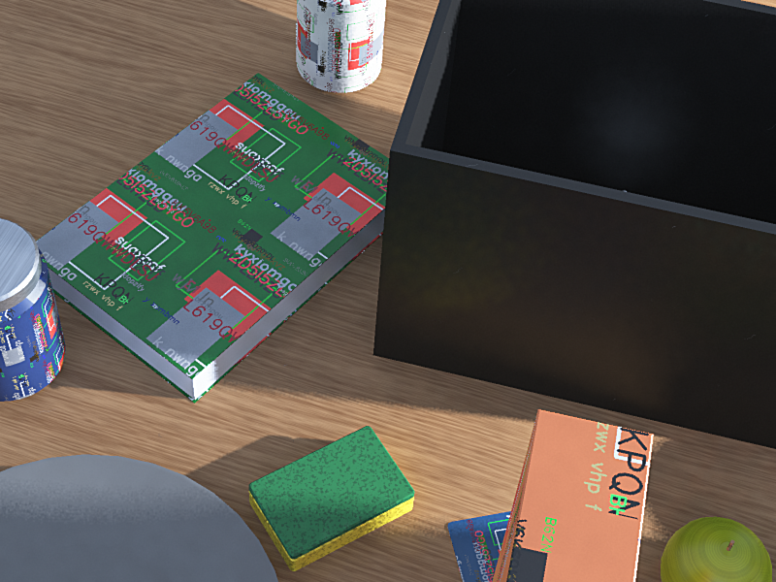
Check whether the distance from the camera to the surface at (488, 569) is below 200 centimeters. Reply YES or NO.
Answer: YES
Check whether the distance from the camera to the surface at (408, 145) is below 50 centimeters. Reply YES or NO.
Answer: NO
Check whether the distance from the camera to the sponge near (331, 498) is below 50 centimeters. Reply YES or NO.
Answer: NO
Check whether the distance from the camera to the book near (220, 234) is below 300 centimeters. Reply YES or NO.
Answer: YES
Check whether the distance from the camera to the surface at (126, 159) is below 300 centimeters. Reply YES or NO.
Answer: YES
